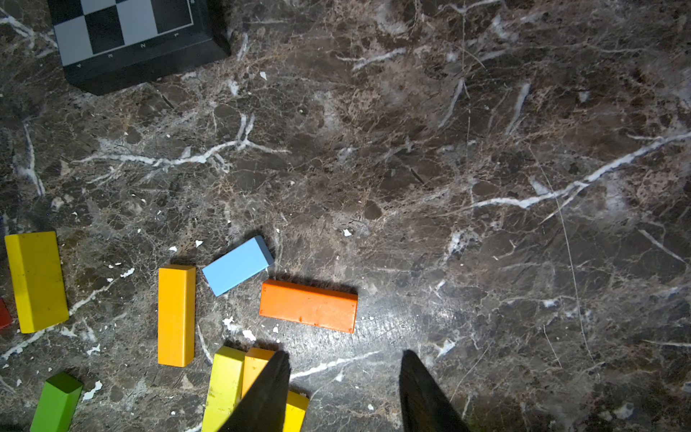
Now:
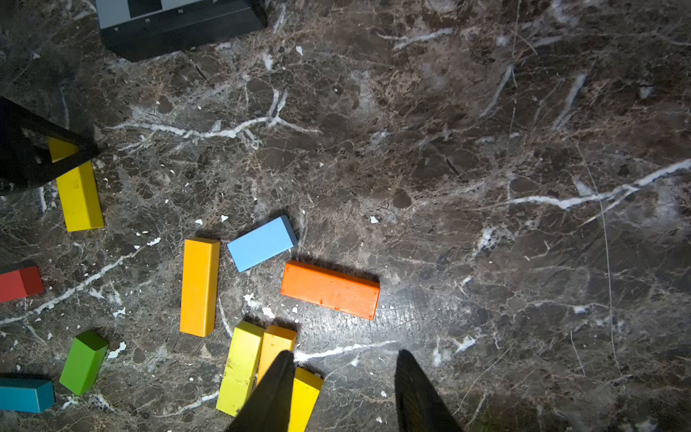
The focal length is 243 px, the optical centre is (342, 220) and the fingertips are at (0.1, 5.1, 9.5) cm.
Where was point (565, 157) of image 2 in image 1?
[520, 160]
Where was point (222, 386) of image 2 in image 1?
[205, 417]
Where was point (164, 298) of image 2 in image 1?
[141, 330]
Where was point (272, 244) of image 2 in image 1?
[247, 265]
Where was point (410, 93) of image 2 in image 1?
[371, 109]
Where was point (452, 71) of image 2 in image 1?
[409, 87]
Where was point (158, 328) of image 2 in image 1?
[136, 362]
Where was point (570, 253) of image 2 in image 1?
[534, 250]
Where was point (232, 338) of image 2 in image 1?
[213, 365]
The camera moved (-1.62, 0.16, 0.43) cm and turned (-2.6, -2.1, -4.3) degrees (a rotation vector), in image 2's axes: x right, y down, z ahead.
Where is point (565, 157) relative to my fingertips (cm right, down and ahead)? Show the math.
Match in image 1: (520, 160)
Lens distortion: small
Corrected for the turn = (520, 160) rotated by (2.6, 2.1, 4.3) degrees = (541, 161)
Shift in x = 541 - 565 = -24 px
Pixels from centre = 541 - 342 = 199 px
Depth = (focal length * move right - pixels from centre * move ahead) / shift = (243 * (-1.62) - 199 * 0.43) / (-24) = (-393.66 - 85.57) / (-24) = -479.23 / (-24) = 20.0 cm
Right of the camera ~ 18.5 cm
Down from the camera ~ -4.8 cm
Offset = (right, down, depth) - fingertips = (18.5, -4.8, 20.0) - (0.1, 5.1, 9.5) = (18.4, -9.9, 10.5) cm
Would the fingertips close on that exact spot? no
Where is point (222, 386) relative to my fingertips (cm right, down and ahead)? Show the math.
Match in image 1: (205, 417)
Lens distortion: small
Corrected for the turn = (205, 417) rotated by (2.6, 2.1, 4.3) degrees = (208, 386)
Shift in x = 208 - 222 = -14 px
Pixels from centre = 208 - 342 = -134 px
Depth = (focal length * move right - pixels from centre * move ahead) / shift = (243 * (-1.62) - (-134) * 0.43) / (-14) = (-393.66 - (-57.62)) / (-14) = -336.04 / (-14) = 24.0 cm
Right of the camera ~ -11.9 cm
Down from the camera ~ 15.3 cm
Offset = (right, down, depth) - fingertips = (-11.9, 15.3, 24.0) - (0.1, 5.1, 9.5) = (-12.0, 10.2, 14.5) cm
Would the fingertips close on that exact spot? no
